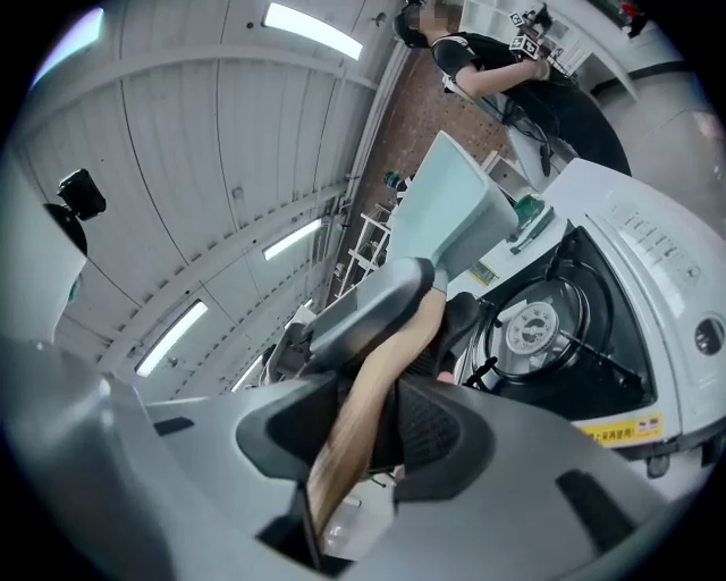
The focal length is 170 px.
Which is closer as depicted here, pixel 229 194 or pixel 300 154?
pixel 229 194

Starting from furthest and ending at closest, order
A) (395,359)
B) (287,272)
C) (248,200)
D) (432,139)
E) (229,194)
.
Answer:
(287,272), (432,139), (248,200), (229,194), (395,359)

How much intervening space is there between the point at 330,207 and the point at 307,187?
94.7cm

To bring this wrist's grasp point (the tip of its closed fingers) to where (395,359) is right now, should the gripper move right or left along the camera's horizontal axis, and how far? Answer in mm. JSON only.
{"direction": "right", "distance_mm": 21}

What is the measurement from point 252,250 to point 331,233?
6.308 ft

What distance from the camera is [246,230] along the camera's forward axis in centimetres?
198.2

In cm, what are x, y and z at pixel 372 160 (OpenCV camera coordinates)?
(9.3, -245.1, 276.7)

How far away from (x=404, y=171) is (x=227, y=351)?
4.86 meters

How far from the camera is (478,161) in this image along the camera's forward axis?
6.521 ft

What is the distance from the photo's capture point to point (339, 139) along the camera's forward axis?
233.4 cm

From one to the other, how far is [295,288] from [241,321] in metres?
1.64

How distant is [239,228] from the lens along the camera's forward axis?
6.291 ft

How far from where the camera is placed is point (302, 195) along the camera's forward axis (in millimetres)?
2635

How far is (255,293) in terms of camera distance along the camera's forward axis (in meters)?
3.08

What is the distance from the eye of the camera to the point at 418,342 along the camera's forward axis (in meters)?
0.09

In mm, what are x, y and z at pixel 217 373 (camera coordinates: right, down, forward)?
(-3492, 1937, 2970)

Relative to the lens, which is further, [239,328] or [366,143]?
[239,328]

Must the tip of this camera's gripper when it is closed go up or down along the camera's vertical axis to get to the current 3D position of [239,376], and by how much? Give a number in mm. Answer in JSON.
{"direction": "down", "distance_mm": 2437}

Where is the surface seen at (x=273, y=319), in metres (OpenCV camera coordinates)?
(-2.611, 0.806, 4.383)

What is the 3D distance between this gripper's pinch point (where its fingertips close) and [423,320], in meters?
0.06

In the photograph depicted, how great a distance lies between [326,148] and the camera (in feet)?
7.42

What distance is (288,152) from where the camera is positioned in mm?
1778

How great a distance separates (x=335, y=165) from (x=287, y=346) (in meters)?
3.60

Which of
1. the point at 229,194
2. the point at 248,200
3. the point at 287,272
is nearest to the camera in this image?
the point at 229,194

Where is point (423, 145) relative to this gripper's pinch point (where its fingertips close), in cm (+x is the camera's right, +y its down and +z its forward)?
(92.2, -242.0, 212.0)

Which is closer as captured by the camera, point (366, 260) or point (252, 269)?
point (252, 269)

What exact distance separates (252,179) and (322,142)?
127.8 centimetres
